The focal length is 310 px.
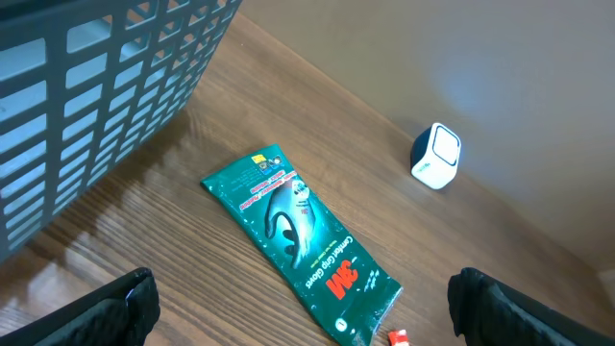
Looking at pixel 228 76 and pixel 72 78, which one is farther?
pixel 228 76

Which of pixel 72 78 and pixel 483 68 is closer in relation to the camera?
pixel 72 78

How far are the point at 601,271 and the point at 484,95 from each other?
2.349 feet

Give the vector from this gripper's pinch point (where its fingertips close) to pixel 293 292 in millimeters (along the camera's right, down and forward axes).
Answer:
(-18, 113, 288)

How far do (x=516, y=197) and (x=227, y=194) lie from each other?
81.9 cm

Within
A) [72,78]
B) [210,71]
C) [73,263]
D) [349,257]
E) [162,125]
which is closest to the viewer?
[72,78]

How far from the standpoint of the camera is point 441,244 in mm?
601

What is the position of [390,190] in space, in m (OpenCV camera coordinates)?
(0.160, 0.034, 0.615)

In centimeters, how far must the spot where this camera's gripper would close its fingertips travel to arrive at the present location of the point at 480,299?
4.9

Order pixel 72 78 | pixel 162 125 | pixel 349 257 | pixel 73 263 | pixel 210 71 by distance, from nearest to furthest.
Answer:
1. pixel 72 78
2. pixel 73 263
3. pixel 162 125
4. pixel 349 257
5. pixel 210 71

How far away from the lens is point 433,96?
0.724 metres

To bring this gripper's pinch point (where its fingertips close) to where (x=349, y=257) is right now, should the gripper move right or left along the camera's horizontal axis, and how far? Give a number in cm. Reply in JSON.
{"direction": "right", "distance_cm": 5.8}

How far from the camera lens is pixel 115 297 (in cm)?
7.6

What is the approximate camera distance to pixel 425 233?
595mm

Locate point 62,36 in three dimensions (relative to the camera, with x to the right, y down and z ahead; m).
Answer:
(-0.111, -0.062, 0.139)

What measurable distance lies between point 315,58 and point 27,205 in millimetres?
629

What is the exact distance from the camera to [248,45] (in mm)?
644

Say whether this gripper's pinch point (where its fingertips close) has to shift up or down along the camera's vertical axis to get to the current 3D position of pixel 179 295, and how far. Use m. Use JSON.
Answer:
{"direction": "down", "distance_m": 0.091}

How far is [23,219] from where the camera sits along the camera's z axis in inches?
9.14

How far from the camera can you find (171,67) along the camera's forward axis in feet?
0.923

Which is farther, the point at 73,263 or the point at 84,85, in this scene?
the point at 73,263

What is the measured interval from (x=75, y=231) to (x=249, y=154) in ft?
0.782

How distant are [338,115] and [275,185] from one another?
29.1cm

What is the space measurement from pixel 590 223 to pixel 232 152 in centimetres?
98.8

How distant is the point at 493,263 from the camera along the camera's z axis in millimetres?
660

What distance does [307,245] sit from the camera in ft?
1.368

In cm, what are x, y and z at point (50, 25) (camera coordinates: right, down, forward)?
(-10.8, -6.2, 12.8)
